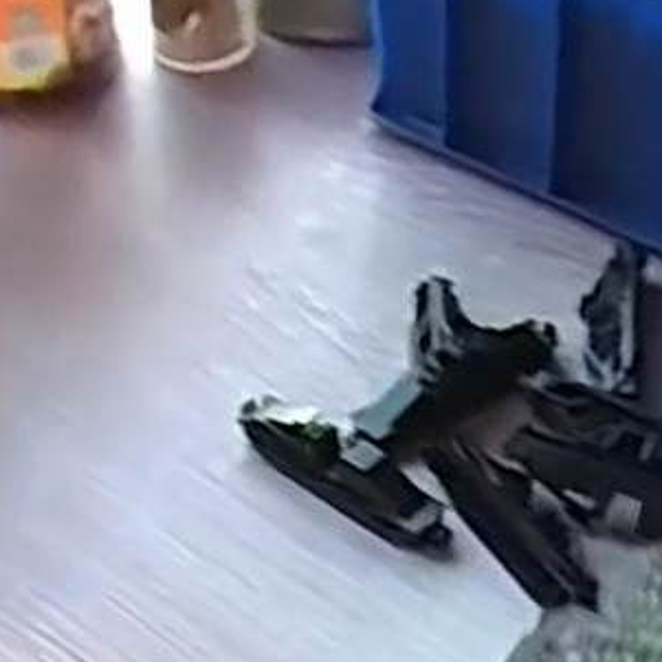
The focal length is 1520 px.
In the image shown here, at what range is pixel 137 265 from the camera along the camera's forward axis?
607mm

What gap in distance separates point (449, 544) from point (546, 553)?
34 mm

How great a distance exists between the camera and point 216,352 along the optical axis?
0.546 metres

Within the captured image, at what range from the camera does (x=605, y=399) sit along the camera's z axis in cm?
48.2

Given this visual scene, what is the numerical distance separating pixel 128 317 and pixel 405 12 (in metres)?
0.157

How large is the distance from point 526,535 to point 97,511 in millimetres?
143

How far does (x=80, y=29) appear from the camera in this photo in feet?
2.105

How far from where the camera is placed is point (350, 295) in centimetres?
55.6

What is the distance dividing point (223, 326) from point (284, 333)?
1.00 inches

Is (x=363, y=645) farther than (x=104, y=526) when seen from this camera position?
No

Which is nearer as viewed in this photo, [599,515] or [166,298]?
[599,515]

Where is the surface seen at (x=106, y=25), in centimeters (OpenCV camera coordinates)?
(-9.6, -13.1, 65.8)

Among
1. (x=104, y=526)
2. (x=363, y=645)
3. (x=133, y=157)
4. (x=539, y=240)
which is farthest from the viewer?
(x=133, y=157)

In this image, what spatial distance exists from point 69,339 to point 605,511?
23.4 centimetres

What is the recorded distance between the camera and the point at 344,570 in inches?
18.00

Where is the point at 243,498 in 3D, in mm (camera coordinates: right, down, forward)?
(-28, 54, 483)

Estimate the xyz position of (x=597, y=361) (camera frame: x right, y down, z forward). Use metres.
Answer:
(0.087, 0.010, 0.502)

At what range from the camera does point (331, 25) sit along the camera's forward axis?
685mm

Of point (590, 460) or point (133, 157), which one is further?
point (133, 157)

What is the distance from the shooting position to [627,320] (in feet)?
1.679

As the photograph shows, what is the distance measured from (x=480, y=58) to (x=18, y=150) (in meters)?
0.212

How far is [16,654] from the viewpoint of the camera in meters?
0.437

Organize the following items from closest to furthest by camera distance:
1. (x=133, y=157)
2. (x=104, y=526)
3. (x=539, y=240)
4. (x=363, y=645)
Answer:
(x=363, y=645), (x=104, y=526), (x=539, y=240), (x=133, y=157)
